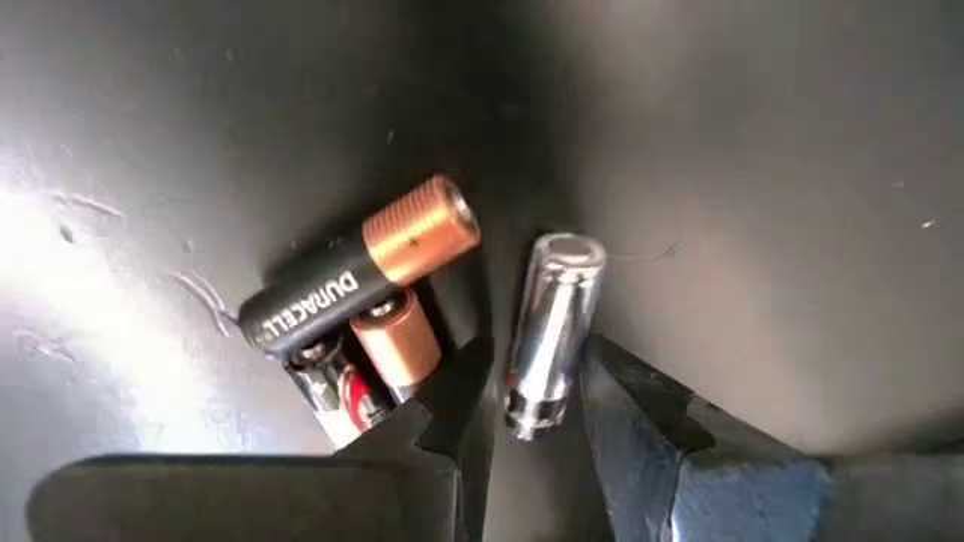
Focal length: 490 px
If a tool must reach the silvery-white battery at (567, 264) from the side not facing the black-and-copper battery at (419, 232), is that left or right, from the camera's view?
right
Sliding the silvery-white battery at (567, 264) straight sideways in the image until it meets the black-and-copper battery at (419, 232), which direction would it travel: left or right?
left
